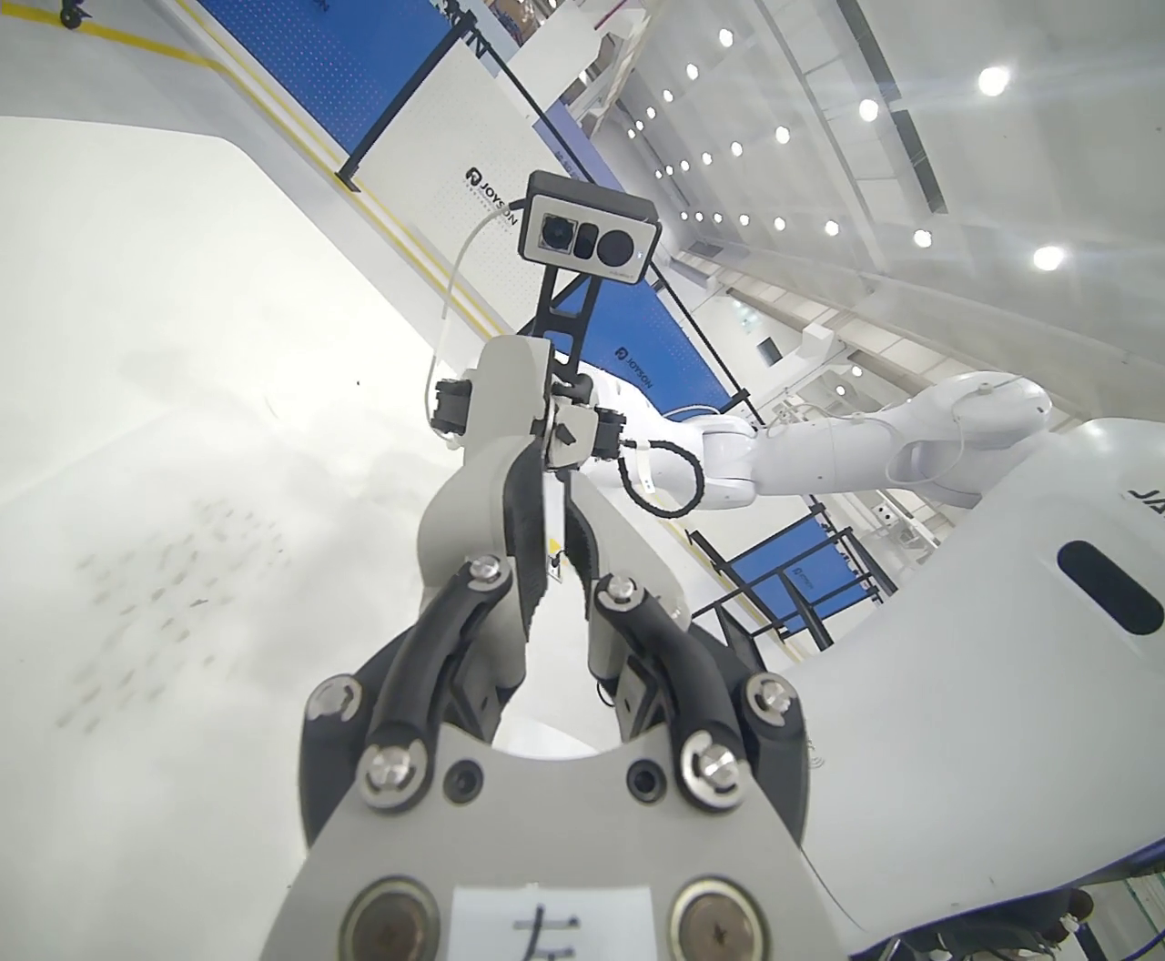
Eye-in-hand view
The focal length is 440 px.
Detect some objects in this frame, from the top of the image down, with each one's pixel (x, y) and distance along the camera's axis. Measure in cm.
1. blue partition panel: [343, 62], 243.2 cm
2. round ceiling light: [993, 81], 289.6 cm
3. white partition panel: [460, 149], 269.6 cm
4. grey depth camera: [591, 229], 20.2 cm
5. black metal frame: [550, 318], 25.9 cm
6. blue partition panel: [632, 336], 333.8 cm
7. blue partition panel: [823, 571], 369.2 cm

